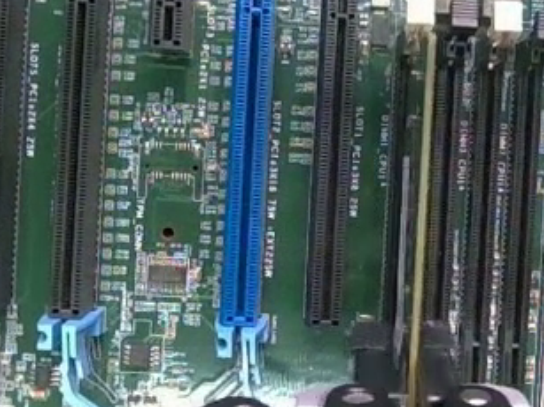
What's the camera's distance to the spot at 349,193 in inches? -> 7.0 inches
What's the camera's distance to the spot at 523,165 in inches? -> 6.8 inches
What's the camera's distance to the spot at 15,130 in inches? -> 7.1 inches
What's the camera's distance to the spot at 268,96 in inches? -> 6.8 inches
What's the camera's distance to the spot at 362,117 in inches? -> 6.9 inches
What's the camera's distance to the spot at 266,27 in inches? -> 6.5 inches
Say how far the spot at 15,130 is from the spot at 362,117. Give it in inches. -> 3.4 inches
